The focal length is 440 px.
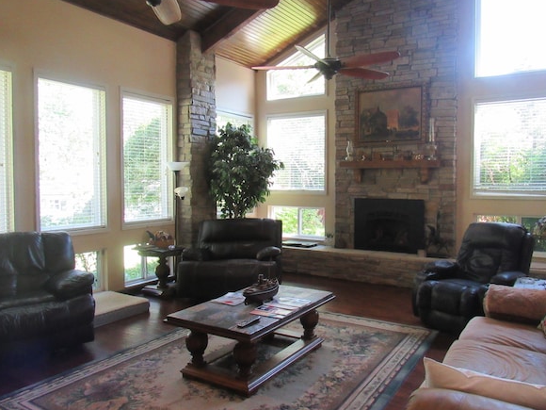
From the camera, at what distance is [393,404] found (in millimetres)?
2846

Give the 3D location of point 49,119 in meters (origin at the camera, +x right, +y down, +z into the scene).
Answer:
(-2.45, -0.94, 4.83)

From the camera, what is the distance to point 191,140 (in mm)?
6229

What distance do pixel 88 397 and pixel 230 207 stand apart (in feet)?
12.2

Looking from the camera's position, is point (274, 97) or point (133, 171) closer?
point (133, 171)

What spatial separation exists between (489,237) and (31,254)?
455cm

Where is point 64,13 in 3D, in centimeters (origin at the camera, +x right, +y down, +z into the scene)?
(-231, -212, 486)

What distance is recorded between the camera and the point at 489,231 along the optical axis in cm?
457

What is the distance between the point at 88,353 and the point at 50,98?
280 cm

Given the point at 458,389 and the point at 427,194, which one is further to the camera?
the point at 427,194

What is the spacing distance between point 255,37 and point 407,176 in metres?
3.20

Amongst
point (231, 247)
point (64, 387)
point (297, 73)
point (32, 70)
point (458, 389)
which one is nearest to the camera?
point (458, 389)

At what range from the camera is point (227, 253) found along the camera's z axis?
5.71 meters

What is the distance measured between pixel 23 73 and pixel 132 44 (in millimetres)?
1543

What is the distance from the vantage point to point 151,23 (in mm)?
5720

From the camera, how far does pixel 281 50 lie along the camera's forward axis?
754 cm

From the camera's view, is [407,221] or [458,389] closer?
[458,389]

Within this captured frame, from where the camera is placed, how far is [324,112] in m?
7.27

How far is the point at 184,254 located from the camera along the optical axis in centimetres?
541

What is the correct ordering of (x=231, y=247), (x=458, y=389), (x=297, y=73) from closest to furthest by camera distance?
(x=458, y=389) → (x=231, y=247) → (x=297, y=73)

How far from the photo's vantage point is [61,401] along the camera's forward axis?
9.64 ft

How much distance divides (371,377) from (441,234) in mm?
3497

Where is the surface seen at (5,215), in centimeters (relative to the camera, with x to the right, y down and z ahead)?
(-269, 10, 444)
